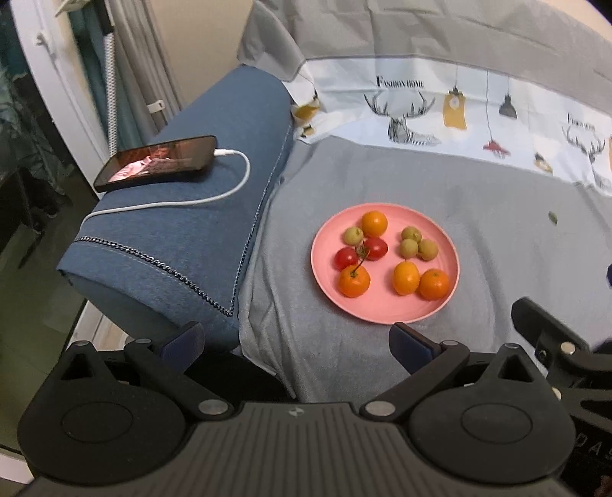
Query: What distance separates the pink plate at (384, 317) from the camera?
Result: Approx. 32.5 centimetres
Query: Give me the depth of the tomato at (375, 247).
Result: Approx. 36.9 centimetres
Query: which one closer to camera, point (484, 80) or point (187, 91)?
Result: Point (484, 80)
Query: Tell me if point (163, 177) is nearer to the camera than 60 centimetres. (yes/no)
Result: Yes
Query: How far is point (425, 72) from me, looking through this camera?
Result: Approx. 54.1 centimetres
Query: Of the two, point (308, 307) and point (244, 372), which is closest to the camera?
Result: Point (244, 372)
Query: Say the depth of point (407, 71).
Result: Approx. 55.4 centimetres
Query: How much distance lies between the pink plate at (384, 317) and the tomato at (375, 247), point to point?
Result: Approx. 9.6 centimetres
